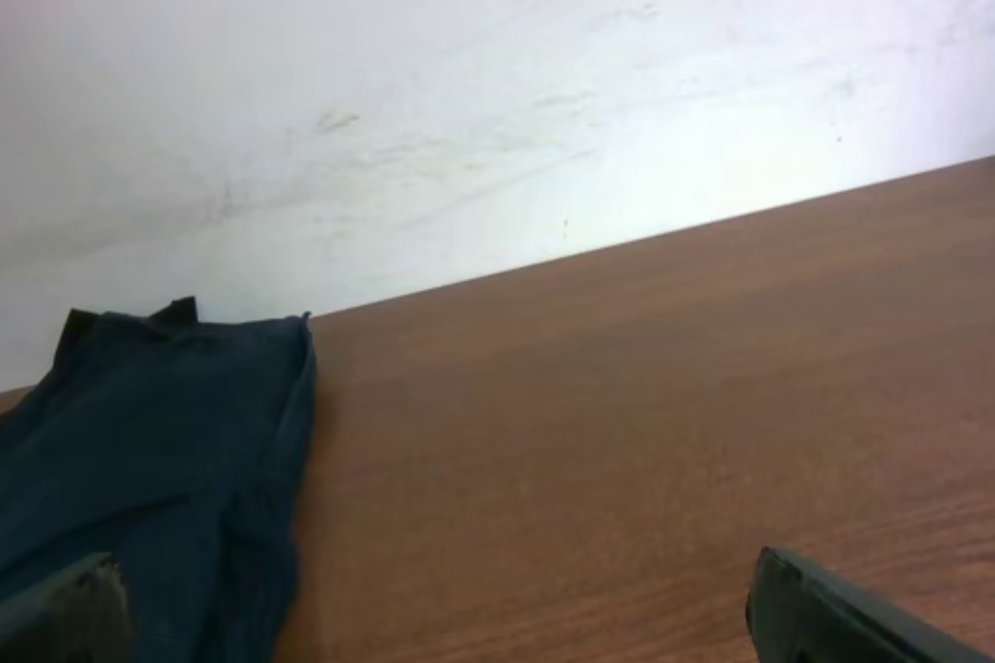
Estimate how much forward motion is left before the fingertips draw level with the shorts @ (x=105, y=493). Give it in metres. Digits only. 0.206
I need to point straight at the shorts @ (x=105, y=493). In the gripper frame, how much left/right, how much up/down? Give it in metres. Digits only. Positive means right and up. [-0.182, -0.146]
